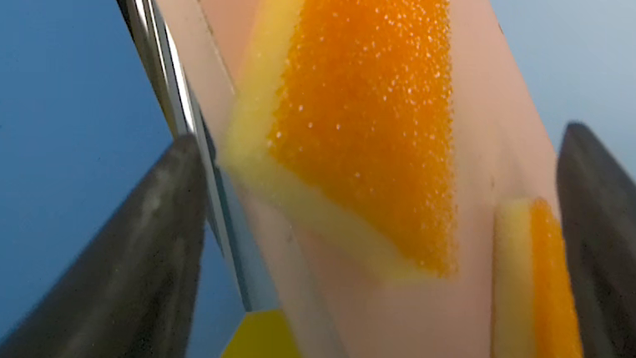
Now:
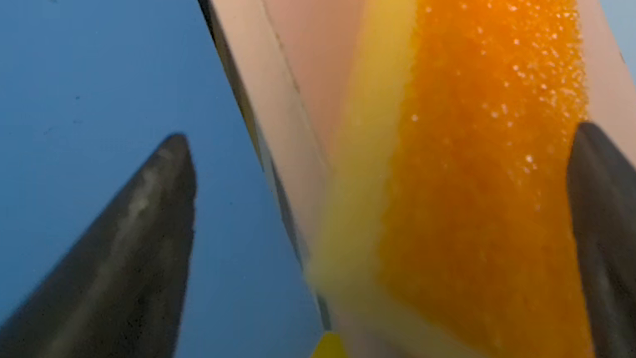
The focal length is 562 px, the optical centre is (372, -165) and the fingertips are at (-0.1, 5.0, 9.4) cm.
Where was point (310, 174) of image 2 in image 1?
[219, 92]
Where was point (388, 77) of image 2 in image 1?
[282, 20]
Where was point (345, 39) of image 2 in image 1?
out of view
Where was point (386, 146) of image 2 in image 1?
[279, 70]
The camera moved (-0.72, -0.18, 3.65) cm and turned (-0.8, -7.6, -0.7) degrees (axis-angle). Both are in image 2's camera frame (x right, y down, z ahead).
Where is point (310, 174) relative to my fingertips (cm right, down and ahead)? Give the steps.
Match in image 1: (219, 92)
Lens distortion: small
With the camera's turn undone = (219, 92) rotated by (0.8, 7.6, 0.7) degrees = (294, 74)
Parallax in y = 74 - 174 = -100 px
Pixels from centre = 74 - (-165) = 239 px
Depth = (focal length * move down - pixels from centre * move ahead) / parallax = (562 * (-0.18) - 239 * 3.65) / (-100) = (-101.16 - 872.35) / (-100) = -973.51 / (-100) = 9.7 cm
Right of the camera: about -1.1 cm
Down from the camera: about 5.5 cm
From the fingertips = (right, down, depth) - fingertips = (-1.1, 5.5, 9.7) - (-0.1, 5.0, 9.4) = (-1.0, 0.5, 0.3) cm
Is that point where the fingertips would close? yes
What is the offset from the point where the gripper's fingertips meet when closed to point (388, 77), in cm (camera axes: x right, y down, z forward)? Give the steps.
Match in image 1: (282, 20)
Lens distortion: small
With the camera's turn undone = (282, 20) rotated by (0.8, 7.6, 0.7) degrees = (355, 8)
Parallax in y = 8 - 77 = -69 px
Pixels from centre = 8 - (-165) = 173 px
Depth = (focal length * move down - pixels from centre * move ahead) / parallax = (562 * (-0.18) - 173 * 3.65) / (-69) = (-101.16 - 631.45) / (-69) = -732.61 / (-69) = 10.6 cm
Right of the camera: about 0.3 cm
Down from the camera: about 4.3 cm
From the fingertips = (right, down, depth) - fingertips = (0.3, 4.3, 10.6) - (-0.1, 5.0, 9.4) = (0.4, -0.7, 1.2) cm
Is that point where the fingertips would close? maybe
